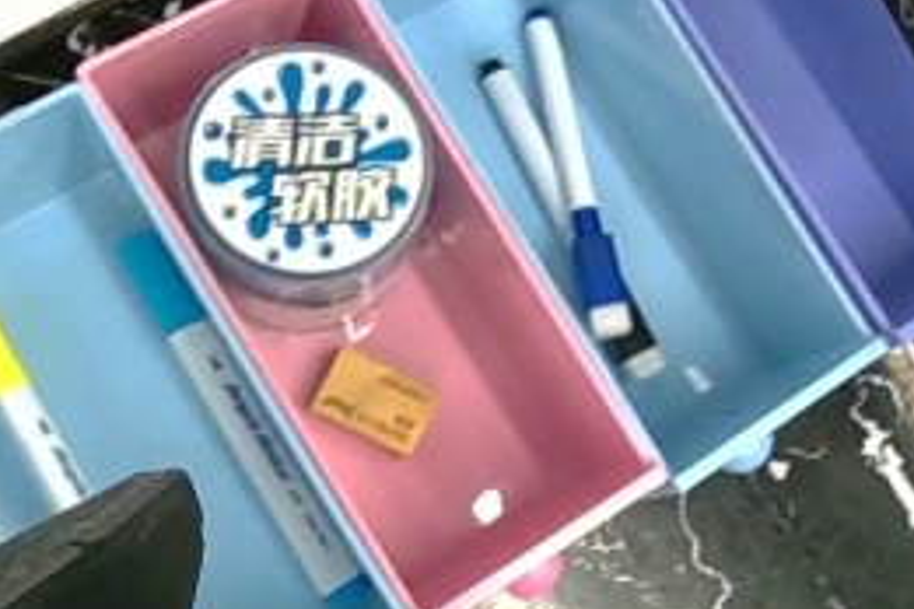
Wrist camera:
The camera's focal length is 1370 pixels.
Q: Which side should I shove the round tub at (x=306, y=159) from, right or left, so it slides out of the frame across the more distant side edge?
A: Left
Q: Turning the photo upside down by flipping it top to bottom, on which side would the round tub at (x=306, y=159) appear, left or right?
A: Left
